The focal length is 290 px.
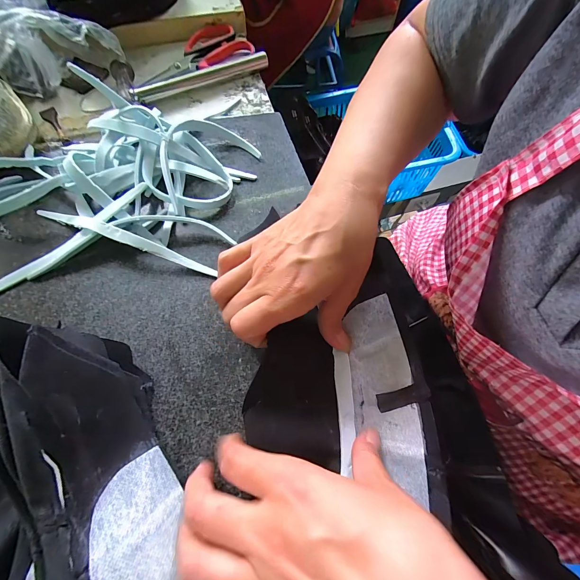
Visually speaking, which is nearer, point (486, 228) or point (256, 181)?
point (486, 228)

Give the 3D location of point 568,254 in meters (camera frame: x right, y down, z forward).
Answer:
(0.154, -0.020, 0.161)

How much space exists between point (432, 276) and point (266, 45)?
2.896 ft

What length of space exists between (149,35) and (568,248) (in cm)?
58.2

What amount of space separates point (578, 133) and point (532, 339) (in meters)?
0.114

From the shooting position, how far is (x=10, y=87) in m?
0.368

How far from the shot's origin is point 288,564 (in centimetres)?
12.9

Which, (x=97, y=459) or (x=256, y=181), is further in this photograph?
(x=256, y=181)

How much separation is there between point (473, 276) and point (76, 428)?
10.87 inches

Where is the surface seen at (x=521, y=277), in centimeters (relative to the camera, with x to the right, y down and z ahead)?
(14.2, -0.8, 17.9)

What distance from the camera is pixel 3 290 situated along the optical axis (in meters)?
0.269

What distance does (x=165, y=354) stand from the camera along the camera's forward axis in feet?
0.830

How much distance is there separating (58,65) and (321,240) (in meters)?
0.467

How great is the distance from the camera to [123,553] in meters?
0.160

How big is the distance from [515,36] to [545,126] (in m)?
0.068

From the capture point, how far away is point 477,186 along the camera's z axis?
21.1 centimetres

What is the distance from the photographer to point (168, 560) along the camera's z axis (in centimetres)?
16.4

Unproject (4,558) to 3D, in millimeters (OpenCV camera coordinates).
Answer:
(-177, 166, 181)

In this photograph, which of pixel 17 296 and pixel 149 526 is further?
pixel 17 296

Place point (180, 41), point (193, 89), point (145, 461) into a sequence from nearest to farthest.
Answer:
1. point (145, 461)
2. point (193, 89)
3. point (180, 41)

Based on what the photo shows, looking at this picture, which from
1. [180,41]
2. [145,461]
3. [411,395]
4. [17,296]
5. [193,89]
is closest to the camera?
[145,461]

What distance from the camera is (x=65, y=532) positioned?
154 millimetres

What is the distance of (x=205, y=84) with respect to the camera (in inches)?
16.27
